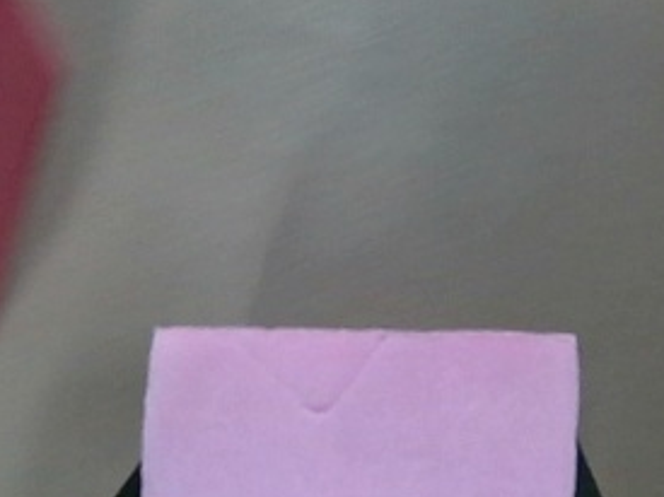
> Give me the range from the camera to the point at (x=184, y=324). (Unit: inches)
about 7.8 inches
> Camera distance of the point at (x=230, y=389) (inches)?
about 5.1 inches
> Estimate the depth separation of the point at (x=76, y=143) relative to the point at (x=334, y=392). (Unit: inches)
about 3.0 inches
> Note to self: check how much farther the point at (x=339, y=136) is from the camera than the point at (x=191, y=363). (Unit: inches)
about 3.1 inches
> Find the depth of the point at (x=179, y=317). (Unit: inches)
about 7.8 inches
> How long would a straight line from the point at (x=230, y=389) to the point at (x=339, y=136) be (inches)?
about 3.6 inches
